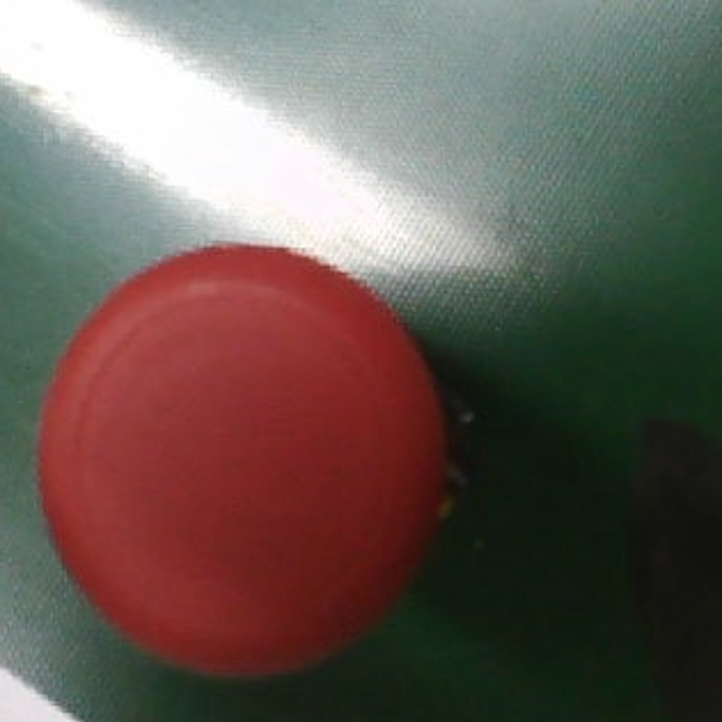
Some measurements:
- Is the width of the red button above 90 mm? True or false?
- False.
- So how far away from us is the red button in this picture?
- 101 mm.
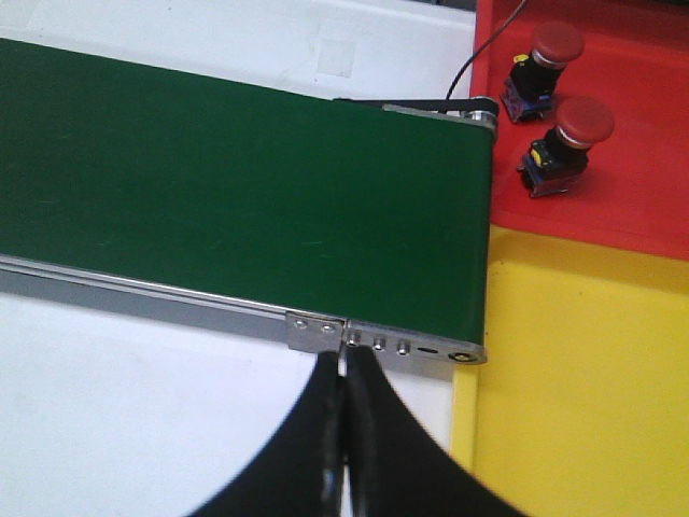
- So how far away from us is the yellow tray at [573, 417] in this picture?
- 345 mm.
